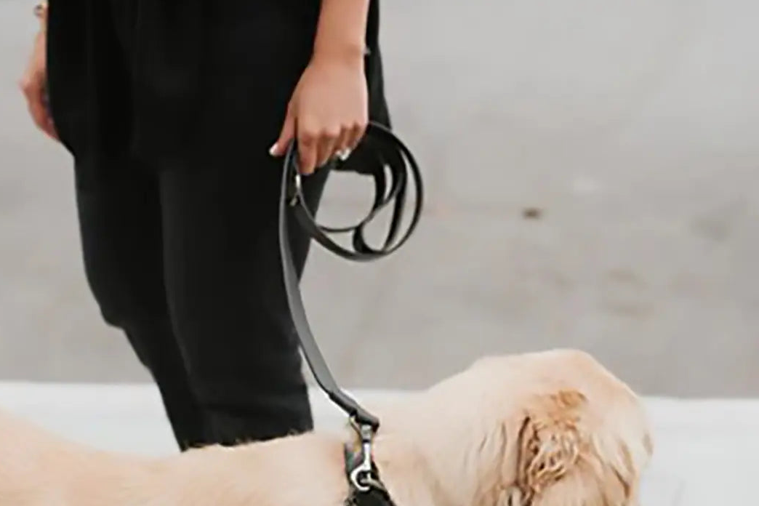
Prompt: Which is closer to the camera if you compare the metal leash clip and the black trousers?
Response: the metal leash clip

Prompt: Distance between the coiled leash at pixel (366, 422) and point (111, 276) please
Report lengths in feet.
Response: about 1.9 feet

Prompt: From the camera, how far is the coiled leash at pixel (366, 422)? Report lengths in feet.
Response: about 8.0 feet

Prompt: Estimate the distance from the camera to point (211, 500). Report lengths in feet.
Response: about 8.0 feet

Prompt: what is distance between the metal leash clip at pixel (366, 462) and the black trousers at pixel (199, 290)
Report lengths in feet.
Response: about 1.5 feet

Prompt: Distance of point (54, 56) from the lens? Report lengths in feet.
Response: about 9.1 feet

Prompt: What's the depth to point (111, 276)? Report lengths in feet.
Response: about 9.6 feet

